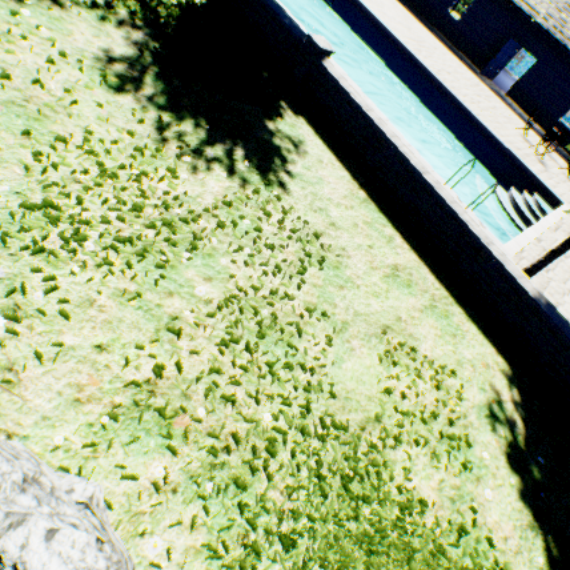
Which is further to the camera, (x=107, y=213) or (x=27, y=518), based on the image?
(x=107, y=213)

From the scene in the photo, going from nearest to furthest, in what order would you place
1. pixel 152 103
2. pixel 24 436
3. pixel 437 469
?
pixel 24 436, pixel 437 469, pixel 152 103

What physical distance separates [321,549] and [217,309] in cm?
211

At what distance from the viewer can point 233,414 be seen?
11.7ft

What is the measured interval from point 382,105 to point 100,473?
1696cm

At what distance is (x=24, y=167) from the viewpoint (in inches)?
155

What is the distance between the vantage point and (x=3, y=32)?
4.80 meters

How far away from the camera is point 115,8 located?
6288 mm

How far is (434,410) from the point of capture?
4.82 meters

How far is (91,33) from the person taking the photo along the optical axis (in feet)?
18.6

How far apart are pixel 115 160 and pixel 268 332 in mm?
2464

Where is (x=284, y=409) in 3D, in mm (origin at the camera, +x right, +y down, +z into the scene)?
(1, 1072, 3867)

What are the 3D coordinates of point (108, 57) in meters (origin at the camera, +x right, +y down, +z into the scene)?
(-2.37, -3.06, 5.55)

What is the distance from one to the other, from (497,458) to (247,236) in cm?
385

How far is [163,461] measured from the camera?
3198 mm

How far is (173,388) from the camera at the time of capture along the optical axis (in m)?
3.53

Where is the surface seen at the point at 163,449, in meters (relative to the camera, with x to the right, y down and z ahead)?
(-0.87, 1.16, 3.24)

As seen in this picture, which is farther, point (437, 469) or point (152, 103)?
point (152, 103)

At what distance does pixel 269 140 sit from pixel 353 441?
4497 millimetres

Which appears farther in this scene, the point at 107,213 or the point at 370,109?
the point at 370,109

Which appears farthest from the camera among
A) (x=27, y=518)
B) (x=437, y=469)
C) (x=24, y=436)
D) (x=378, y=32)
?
(x=378, y=32)

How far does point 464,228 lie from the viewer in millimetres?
6651

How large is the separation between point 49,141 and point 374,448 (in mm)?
4360
